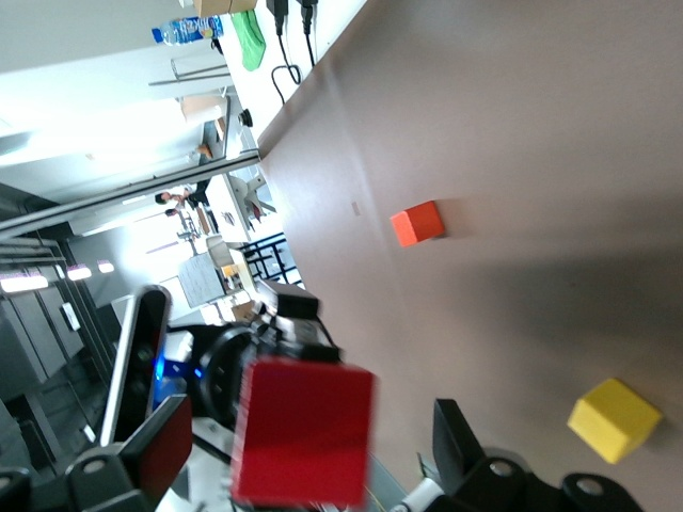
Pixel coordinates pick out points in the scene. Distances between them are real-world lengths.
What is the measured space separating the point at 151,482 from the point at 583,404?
407mm

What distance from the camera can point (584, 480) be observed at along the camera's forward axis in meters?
0.098

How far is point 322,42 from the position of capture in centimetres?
71.5

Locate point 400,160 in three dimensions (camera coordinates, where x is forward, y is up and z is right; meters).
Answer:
(0.625, 0.147, 0.085)

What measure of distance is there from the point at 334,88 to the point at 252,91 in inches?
22.83

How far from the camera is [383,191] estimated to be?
0.708 meters

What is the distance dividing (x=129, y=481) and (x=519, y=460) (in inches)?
25.43

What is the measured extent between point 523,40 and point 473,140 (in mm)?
120

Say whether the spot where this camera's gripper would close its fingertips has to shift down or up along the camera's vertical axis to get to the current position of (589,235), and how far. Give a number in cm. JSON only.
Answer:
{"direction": "up", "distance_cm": 8.0}

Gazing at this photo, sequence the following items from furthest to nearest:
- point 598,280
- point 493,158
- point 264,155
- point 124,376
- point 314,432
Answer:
point 264,155 > point 493,158 > point 598,280 > point 124,376 > point 314,432

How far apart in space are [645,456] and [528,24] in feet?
1.411

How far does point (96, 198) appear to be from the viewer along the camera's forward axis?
1.164m

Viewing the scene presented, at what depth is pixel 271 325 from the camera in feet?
0.879

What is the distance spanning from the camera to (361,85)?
0.653m

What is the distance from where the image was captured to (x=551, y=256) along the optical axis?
42.8cm

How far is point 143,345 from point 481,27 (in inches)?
16.29

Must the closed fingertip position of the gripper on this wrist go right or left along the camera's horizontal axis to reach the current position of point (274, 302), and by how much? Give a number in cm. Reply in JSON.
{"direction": "left", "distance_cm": 3.3}

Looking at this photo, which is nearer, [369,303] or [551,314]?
[551,314]

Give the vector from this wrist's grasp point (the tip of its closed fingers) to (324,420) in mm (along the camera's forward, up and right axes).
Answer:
(18, -12, 2)

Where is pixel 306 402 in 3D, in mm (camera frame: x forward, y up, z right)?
(181, -64, -16)

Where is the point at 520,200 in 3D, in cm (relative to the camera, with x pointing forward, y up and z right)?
(43.9, 6.2, 18.8)

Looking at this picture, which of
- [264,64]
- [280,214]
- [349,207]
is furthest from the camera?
[280,214]

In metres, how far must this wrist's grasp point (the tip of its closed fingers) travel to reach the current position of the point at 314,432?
0.024

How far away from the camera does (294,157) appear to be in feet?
3.547

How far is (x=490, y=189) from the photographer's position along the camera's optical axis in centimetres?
47.3

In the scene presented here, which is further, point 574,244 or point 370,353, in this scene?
point 370,353

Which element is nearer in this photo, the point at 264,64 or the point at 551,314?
the point at 551,314
